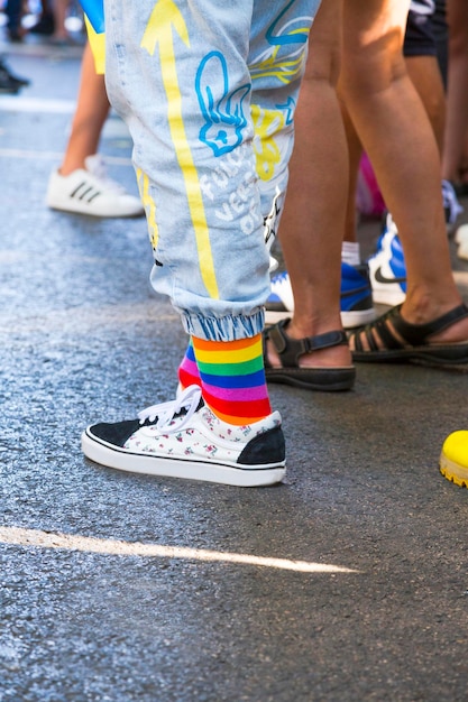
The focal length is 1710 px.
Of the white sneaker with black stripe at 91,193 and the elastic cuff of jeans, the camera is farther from the white sneaker with black stripe.
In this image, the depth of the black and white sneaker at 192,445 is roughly 2.4 m.
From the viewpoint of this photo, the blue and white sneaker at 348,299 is 3.1 m away.
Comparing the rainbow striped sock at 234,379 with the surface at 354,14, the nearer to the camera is the rainbow striped sock at 234,379.
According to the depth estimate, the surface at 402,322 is 3.0 m from the camera.
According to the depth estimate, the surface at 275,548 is 2.2 m from the camera.
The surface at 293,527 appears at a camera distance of 2.3 m.
